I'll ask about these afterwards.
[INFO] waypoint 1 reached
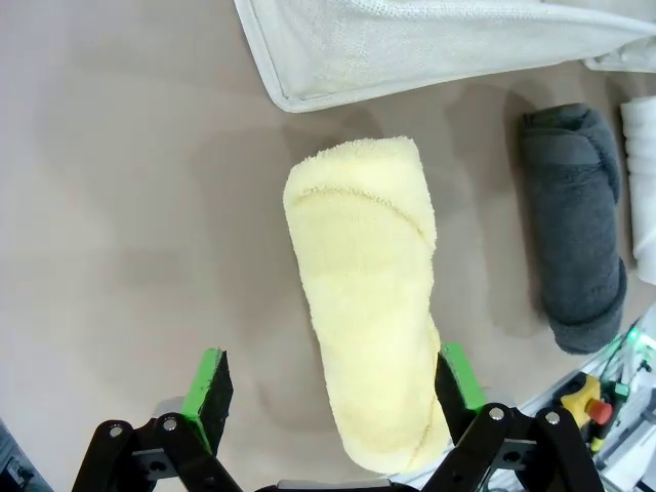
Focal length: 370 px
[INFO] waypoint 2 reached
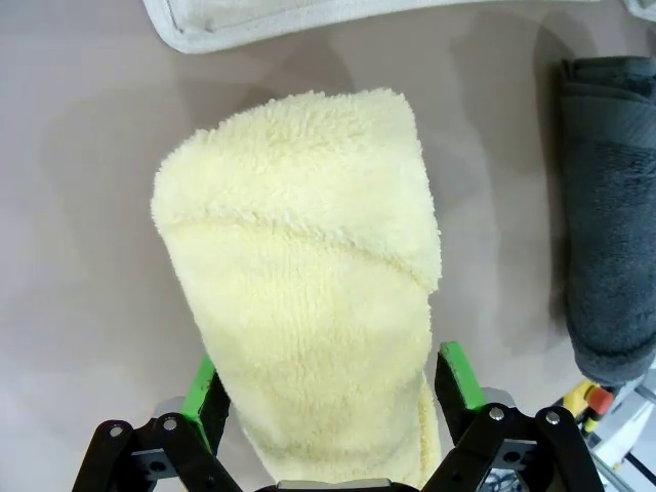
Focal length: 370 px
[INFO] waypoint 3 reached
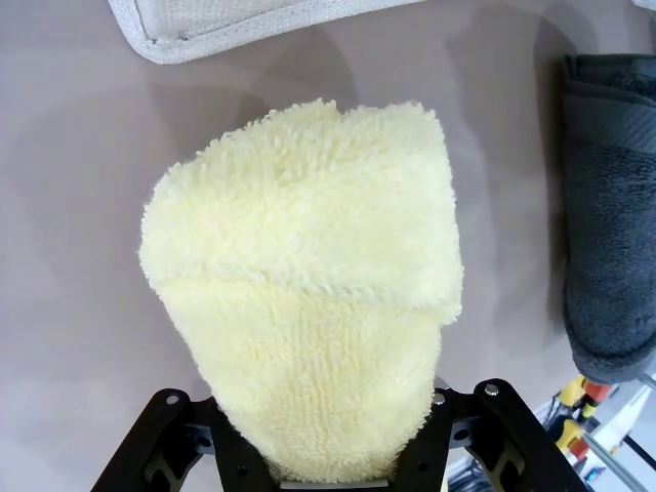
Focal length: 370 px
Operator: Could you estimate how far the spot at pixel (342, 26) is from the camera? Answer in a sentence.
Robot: The range from the camera to the spot at pixel (342, 26) is 122 millimetres.
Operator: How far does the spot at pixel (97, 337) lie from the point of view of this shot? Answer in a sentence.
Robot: In camera coordinates, the spot at pixel (97, 337) has a depth of 134 millimetres.
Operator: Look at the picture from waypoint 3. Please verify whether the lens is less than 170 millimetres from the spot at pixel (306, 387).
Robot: yep
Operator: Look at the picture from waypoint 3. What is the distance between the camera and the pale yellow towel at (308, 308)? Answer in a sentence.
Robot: The pale yellow towel at (308, 308) sits 76 millimetres from the camera.
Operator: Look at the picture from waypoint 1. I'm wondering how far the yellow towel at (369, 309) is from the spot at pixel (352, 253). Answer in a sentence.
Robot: The segment joining the spot at pixel (352, 253) and the yellow towel at (369, 309) has a length of 31 millimetres.
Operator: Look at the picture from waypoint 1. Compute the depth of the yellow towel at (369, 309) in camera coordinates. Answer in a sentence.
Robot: Looking through the camera, the yellow towel at (369, 309) is about 190 millimetres away.
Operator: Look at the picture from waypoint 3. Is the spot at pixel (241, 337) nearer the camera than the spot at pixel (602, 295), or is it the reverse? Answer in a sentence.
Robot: Of the spot at pixel (241, 337) and the spot at pixel (602, 295), nearest the camera position is the spot at pixel (241, 337).
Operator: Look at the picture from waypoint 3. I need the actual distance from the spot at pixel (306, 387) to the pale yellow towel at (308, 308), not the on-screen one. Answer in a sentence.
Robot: The actual distance between the spot at pixel (306, 387) and the pale yellow towel at (308, 308) is close to 21 millimetres.
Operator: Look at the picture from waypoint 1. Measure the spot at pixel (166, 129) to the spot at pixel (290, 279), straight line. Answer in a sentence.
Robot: In the real scene, the spot at pixel (166, 129) and the spot at pixel (290, 279) are separated by 127 millimetres, point to point.
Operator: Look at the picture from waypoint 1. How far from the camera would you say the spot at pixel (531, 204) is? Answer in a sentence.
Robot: Relative to the camera, the spot at pixel (531, 204) sits at a depth of 270 millimetres.
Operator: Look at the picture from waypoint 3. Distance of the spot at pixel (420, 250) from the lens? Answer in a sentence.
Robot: The spot at pixel (420, 250) lies at roughly 77 millimetres from the camera.
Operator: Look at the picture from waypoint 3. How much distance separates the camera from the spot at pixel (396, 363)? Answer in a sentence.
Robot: The camera is separated from the spot at pixel (396, 363) by 83 millimetres.
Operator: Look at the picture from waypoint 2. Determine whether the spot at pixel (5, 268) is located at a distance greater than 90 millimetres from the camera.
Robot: yep
